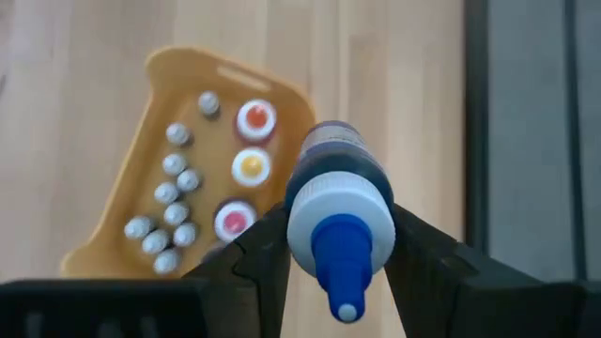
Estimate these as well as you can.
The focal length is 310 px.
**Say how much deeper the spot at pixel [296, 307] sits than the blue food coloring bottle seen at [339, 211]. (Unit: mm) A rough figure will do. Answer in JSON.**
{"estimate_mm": 237}

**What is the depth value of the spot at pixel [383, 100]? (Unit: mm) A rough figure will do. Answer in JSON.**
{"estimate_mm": 350}

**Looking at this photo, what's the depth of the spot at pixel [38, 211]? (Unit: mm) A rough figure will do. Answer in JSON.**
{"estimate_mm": 278}

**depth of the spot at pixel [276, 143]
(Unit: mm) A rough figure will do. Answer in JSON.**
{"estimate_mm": 313}

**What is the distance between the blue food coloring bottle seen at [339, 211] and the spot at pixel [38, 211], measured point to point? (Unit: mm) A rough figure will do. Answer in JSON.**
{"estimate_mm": 320}

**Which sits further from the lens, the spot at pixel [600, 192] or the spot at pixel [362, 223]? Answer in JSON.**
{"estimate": "spot at pixel [600, 192]"}

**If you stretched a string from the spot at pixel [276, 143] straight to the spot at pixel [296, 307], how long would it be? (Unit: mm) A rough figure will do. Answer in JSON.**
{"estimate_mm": 171}

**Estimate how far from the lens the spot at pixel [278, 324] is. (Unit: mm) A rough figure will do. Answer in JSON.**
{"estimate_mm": 85}

